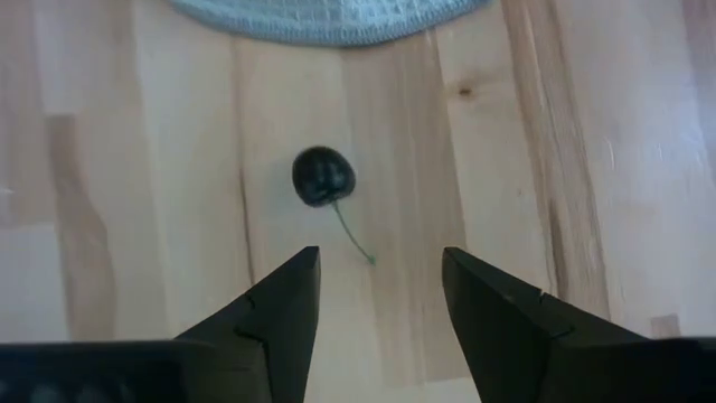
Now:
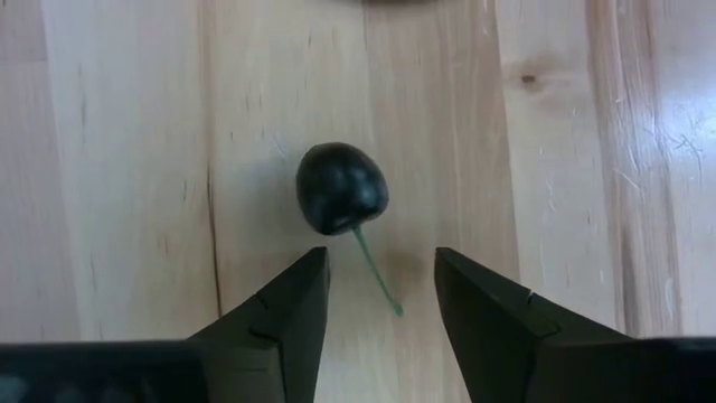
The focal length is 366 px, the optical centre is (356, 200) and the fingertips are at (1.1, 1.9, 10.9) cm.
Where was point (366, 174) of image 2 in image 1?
[338, 165]
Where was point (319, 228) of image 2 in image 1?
[307, 201]
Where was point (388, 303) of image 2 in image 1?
[364, 257]
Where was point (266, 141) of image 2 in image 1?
[278, 150]
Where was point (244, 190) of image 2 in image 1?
[263, 183]
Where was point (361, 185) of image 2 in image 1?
[334, 173]
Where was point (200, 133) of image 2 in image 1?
[235, 147]
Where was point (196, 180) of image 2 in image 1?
[233, 178]
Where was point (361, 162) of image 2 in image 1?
[335, 158]
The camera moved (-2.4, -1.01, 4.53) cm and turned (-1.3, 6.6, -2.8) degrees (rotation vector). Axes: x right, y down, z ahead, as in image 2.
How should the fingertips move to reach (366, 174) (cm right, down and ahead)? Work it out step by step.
Match in image 1: (338, 165)
Lens distortion: small
Without the rotation = (338, 165) rotated by (1.3, -6.6, 2.8) degrees = (297, 154)
Disparity in x = 297 − 366 = -69 px
Pixels from centre = 297 − 356 = -59 px
Depth = (focal length × move right − pixels from centre × move ahead) / disparity = (366 × (-2.4) − (-59) × 4.53) / (-69) = (-878.4 − (-267.27)) / (-69) = -611.13 / (-69) = 8.9 cm
Right of the camera = (x − centre x) × depth / focal length = (366 − 356) × 8.9 / 366 = 0.2 cm
Down from the camera = (y − centre y) × depth / focal length = (174 − 200) × 8.9 / 366 = -0.6 cm
From the fingertips = (right, down, depth) − fingertips = (0.2, -0.6, 8.9) − (1.1, 1.9, 10.9) = (-0.9, -2.5, -2.0) cm
Would closing now pinch that exact spot? no
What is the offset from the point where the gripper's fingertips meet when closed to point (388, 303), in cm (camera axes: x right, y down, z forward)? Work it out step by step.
Match in image 1: (364, 257)
Lens distortion: small
Without the rotation = (364, 257) rotated by (1.3, -6.6, 2.8) degrees = (319, 248)
Disparity in x = 319 − 388 = -69 px
Pixels from centre = 319 − 356 = -37 px
Depth = (focal length × move right − pixels from centre × move ahead) / disparity = (366 × (-2.4) − (-37) × 4.53) / (-69) = (-878.4 − (-167.61)) / (-69) = -710.79 / (-69) = 10.3 cm
Right of the camera = (x − centre x) × depth / focal length = (388 − 356) × 10.3 / 366 = 0.9 cm
Down from the camera = (y − centre y) × depth / focal length = (303 − 200) × 10.3 / 366 = 2.9 cm
From the fingertips = (right, down, depth) − fingertips = (0.9, 2.9, 10.3) − (1.1, 1.9, 10.9) = (-0.2, 1.0, -0.6) cm
Would closing now pinch that exact spot? yes
